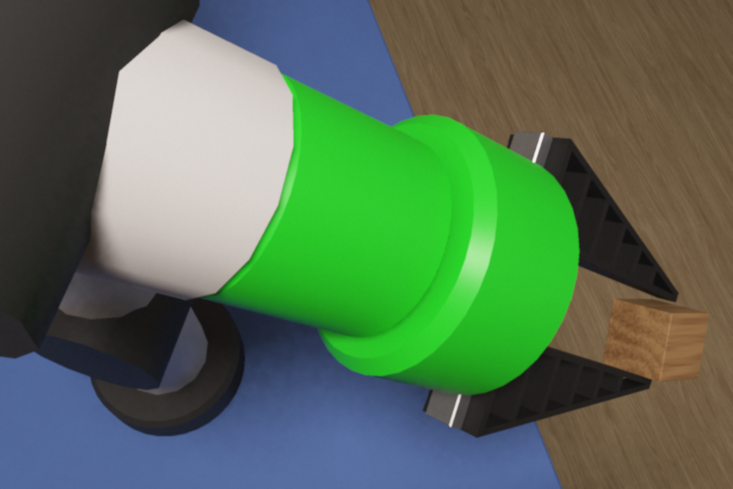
[request] What's the range from the camera to the spot at pixel (628, 456) in centimetres?
[reply] about 129.6 centimetres
[request] Is distance camera to the block at (655, 339) smaller than 20 centimetres?
[reply] no
[request] Does the spot at pixel (624, 152) appear deeper in the image than the spot at pixel (241, 313)?
[reply] yes
[request] For this photo, is the spot at pixel (330, 90) or the spot at pixel (663, 423) closer to the camera?
[reply] the spot at pixel (330, 90)
[request] How do the spot at pixel (294, 339) and the spot at pixel (515, 333) compare, which is closer to the camera?
[reply] the spot at pixel (515, 333)
[request] I'd like to know the distance between the spot at pixel (515, 333) and the block at (655, 339). Use centimetres.
[reply] about 12.3 centimetres
